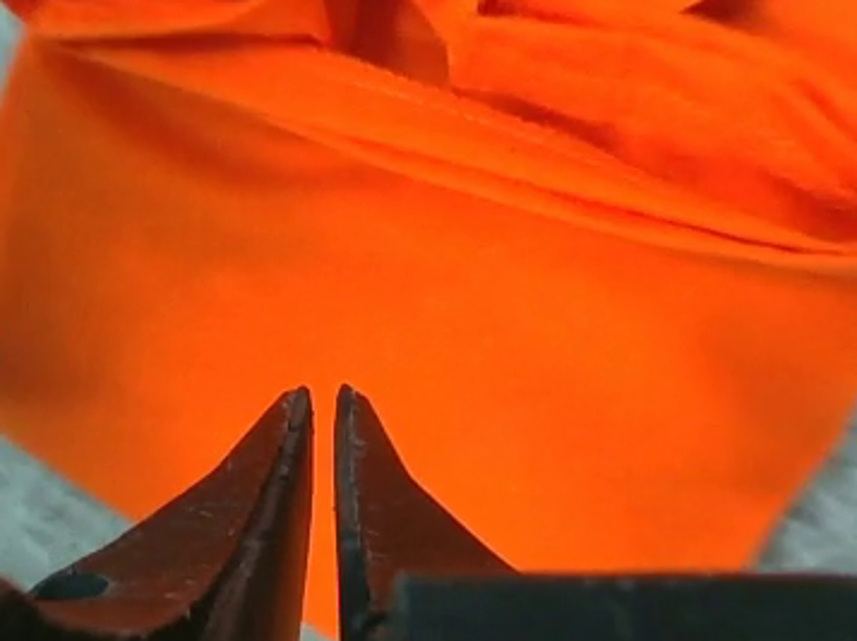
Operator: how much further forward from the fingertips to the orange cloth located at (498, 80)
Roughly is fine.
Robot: 3 in or so.
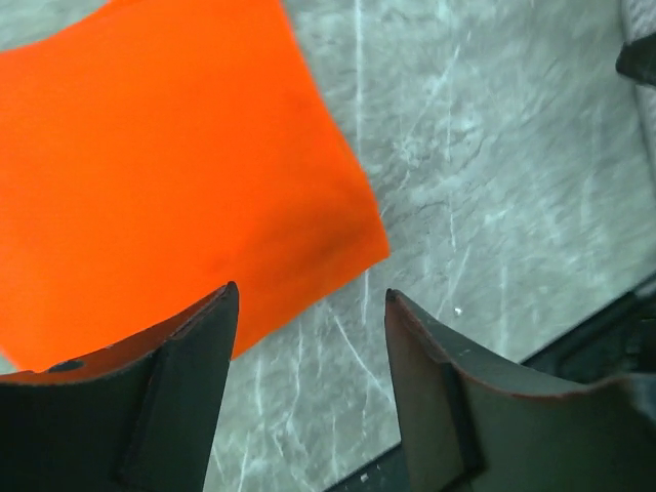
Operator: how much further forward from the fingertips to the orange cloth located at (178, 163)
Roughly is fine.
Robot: 5 in or so.
